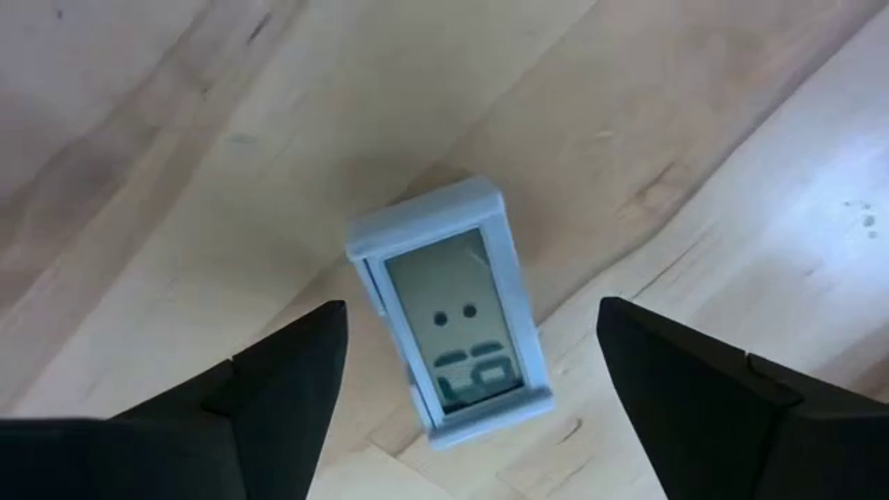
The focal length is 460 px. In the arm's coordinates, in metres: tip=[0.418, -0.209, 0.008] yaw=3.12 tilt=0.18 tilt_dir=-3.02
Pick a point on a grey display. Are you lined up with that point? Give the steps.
Grey display: at (452, 313)
Spot straight below the gripper: (485, 324)
Gap right in the picture ≈ -0.009 m
Gap up in the picture ≈ 0.005 m
Picture right, in the arm's axes = (cos(yaw), sin(yaw)) = (cos(3.12), sin(3.12)) = (-1.000, 0.022)
Picture up, in the arm's axes = (-sin(yaw), cos(yaw)) = (-0.022, -1.000)
Move = gap right × picture right + gap up × picture up = -0.009 × (-1.000, 0.022) + 0.005 × (-0.022, -1.000) = (0.009, -0.005) m
Goal = tip + move = (0.418, -0.209) + (0.009, -0.005) = (0.427, -0.214) m
Distance to move = √(0.009² + (-0.005)²) = 0.010 m
Lined up (within 0.02 m)? 0.010 < 0.02, so yes
